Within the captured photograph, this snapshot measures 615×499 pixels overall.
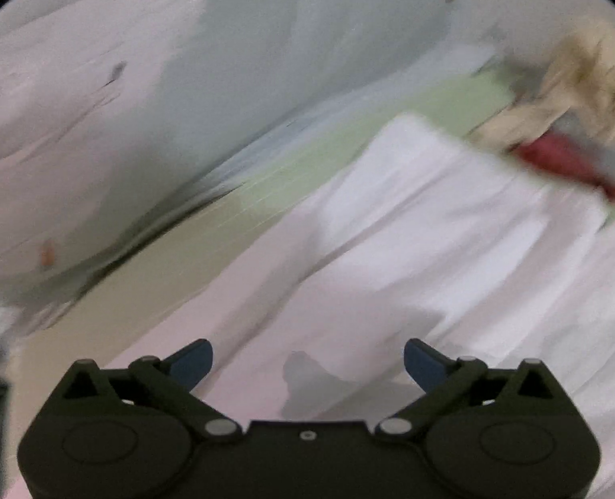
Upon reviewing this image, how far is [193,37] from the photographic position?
28.7cm

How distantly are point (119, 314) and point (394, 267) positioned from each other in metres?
0.322

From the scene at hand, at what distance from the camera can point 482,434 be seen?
0.044 m

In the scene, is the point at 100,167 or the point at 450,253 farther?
the point at 100,167

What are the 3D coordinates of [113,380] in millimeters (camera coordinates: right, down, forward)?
(-59, 39, 70)

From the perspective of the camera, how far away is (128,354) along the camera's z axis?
259 mm

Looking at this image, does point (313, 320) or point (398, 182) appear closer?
point (313, 320)

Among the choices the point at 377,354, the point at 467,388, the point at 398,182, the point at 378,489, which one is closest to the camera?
the point at 378,489

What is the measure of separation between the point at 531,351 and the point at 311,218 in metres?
0.228

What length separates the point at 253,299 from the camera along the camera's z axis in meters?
0.250

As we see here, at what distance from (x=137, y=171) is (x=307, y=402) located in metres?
0.365

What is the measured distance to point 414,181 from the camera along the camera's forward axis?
28.0 cm

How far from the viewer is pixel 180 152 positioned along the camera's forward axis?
0.379 m

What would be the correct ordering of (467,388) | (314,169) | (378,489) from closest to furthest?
1. (378,489)
2. (467,388)
3. (314,169)

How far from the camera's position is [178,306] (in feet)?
0.920

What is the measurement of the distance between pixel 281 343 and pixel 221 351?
0.177 feet

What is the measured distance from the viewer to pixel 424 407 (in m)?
0.060

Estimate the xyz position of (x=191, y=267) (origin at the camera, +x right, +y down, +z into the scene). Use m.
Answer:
(-0.131, 0.019, 0.318)

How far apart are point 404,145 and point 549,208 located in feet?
0.596

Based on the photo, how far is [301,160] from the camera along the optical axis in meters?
0.382

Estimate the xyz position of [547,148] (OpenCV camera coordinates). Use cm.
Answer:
(24.8, -11.0, 22.1)

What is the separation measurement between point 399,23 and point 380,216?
1.300 ft
